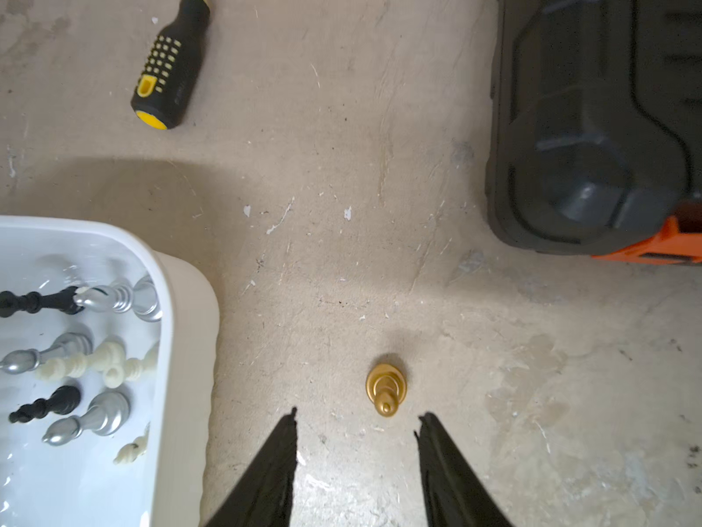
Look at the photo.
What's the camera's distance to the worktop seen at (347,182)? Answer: 8 in
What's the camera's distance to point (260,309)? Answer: 8 in
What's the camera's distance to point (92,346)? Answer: 8 in
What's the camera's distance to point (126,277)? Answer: 8 in
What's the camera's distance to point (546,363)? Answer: 7 in
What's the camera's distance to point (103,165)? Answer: 9 in
